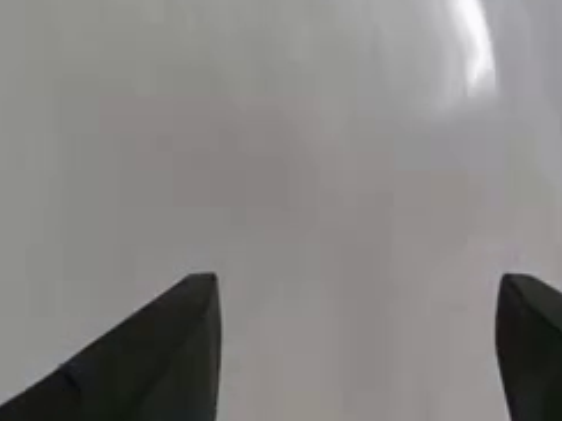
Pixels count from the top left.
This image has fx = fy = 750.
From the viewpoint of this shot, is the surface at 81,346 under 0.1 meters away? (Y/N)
N
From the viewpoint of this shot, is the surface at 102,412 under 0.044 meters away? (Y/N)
N
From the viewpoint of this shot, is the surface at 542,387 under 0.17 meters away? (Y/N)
Y
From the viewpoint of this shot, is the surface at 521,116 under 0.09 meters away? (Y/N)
N
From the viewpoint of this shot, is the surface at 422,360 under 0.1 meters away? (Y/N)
N
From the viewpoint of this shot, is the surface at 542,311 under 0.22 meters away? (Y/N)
Y
